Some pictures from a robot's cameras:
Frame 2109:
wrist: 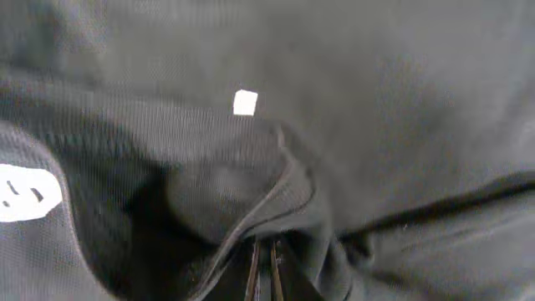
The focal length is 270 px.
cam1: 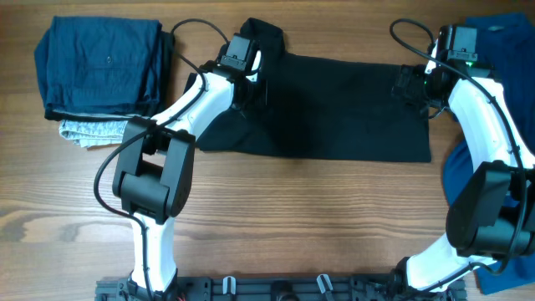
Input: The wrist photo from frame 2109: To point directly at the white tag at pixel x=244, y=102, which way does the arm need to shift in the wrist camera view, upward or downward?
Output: up
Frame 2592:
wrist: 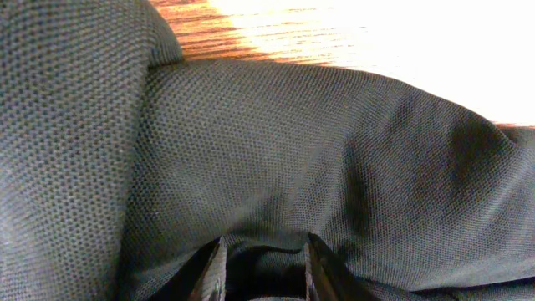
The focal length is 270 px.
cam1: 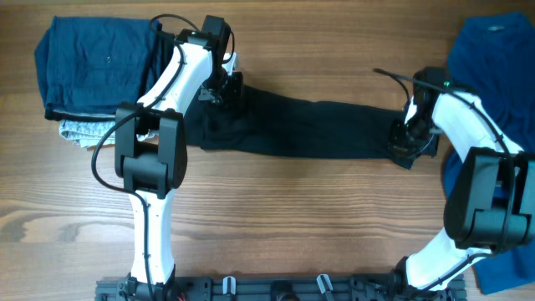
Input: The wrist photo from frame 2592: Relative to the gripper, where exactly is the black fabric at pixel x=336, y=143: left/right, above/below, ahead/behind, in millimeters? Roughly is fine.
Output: 24 right, 34 up, 14 forward
